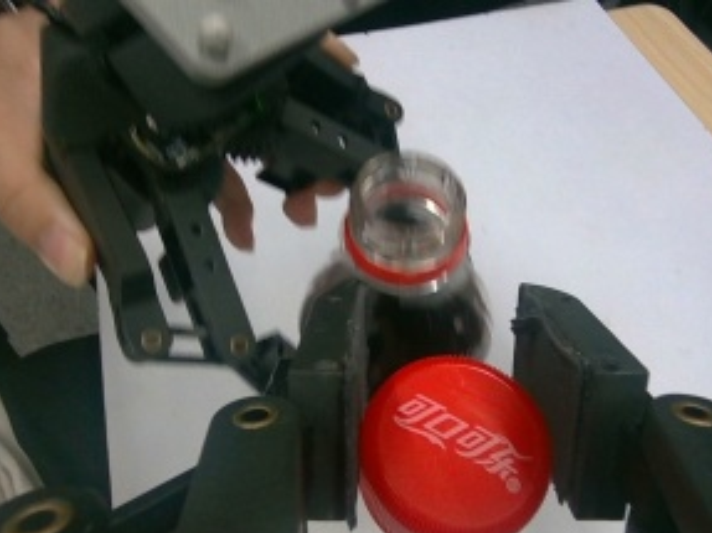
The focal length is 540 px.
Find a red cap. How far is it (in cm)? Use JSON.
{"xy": [455, 454], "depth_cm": 6.9}
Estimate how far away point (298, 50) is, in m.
0.11
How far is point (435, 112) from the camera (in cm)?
45.7
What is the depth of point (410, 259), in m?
0.12
